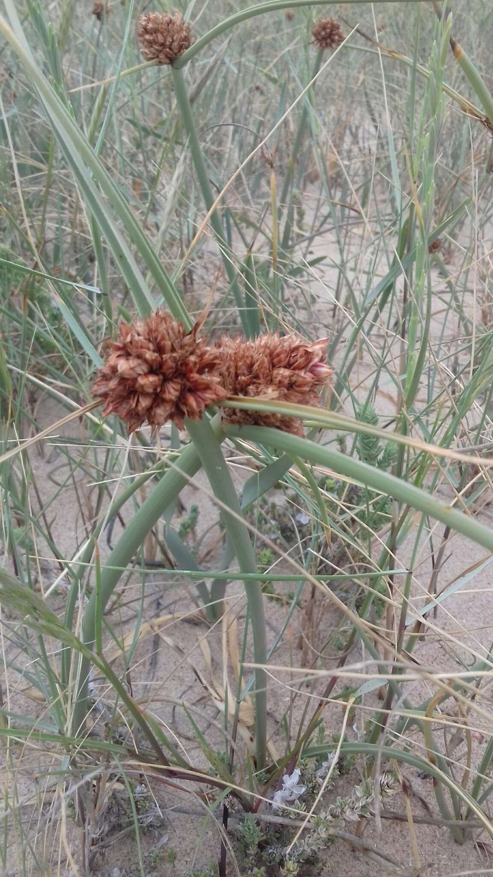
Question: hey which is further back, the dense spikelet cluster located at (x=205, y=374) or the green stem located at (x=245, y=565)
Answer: The green stem.

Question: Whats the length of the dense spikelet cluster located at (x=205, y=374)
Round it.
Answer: Approx. 4cm.

